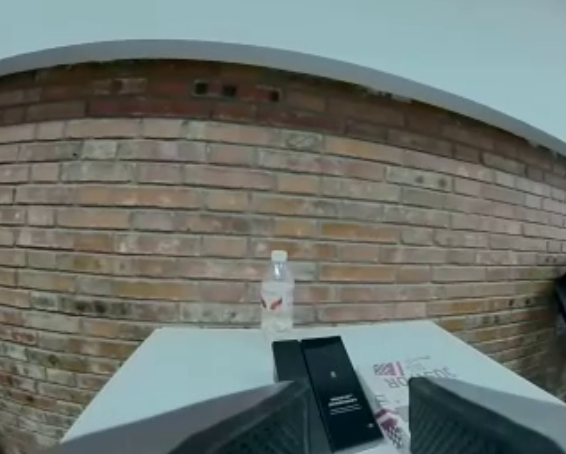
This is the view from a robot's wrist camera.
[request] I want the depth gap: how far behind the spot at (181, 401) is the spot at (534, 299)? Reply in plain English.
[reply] 363 mm, approximately.
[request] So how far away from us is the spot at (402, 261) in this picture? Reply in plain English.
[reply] 743 mm or so.
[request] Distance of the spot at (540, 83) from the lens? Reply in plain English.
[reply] Around 611 mm.
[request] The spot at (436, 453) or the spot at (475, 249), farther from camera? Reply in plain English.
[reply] The spot at (475, 249).
